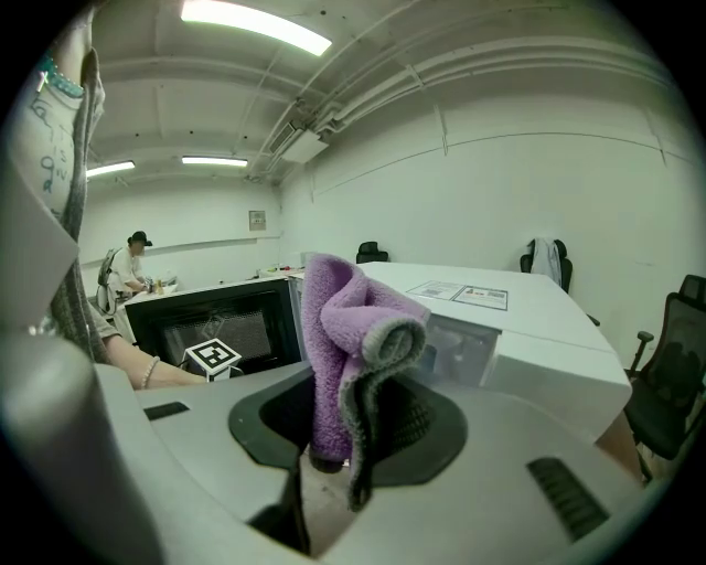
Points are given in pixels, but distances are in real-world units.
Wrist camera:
Straight-line distance, the point at column 311, row 227 to the point at column 257, row 219? Approx. 2.0 m.
The point at column 471, row 379 closer than 0.2 m to the lens? Yes.
i need the depth for the point at column 474, row 150 Approx. 1.2 m.
Which of the two, the point at column 435, row 180 or the point at column 252, row 139, is further from the camera? The point at column 252, row 139.
